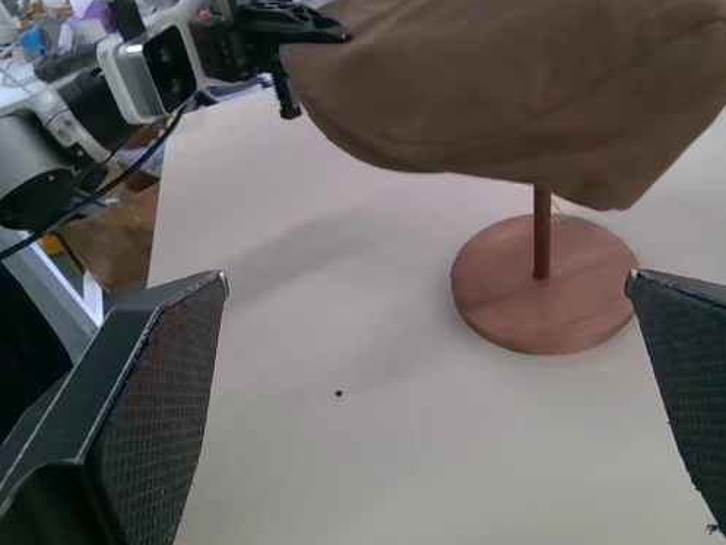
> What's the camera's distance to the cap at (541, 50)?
Approx. 0.288 meters.
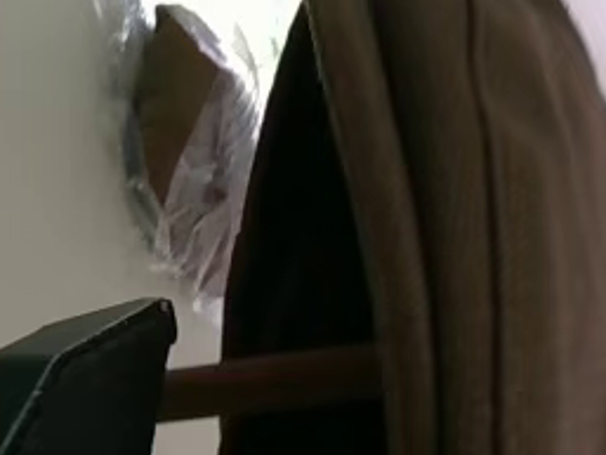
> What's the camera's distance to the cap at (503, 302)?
Approx. 0.097 meters.
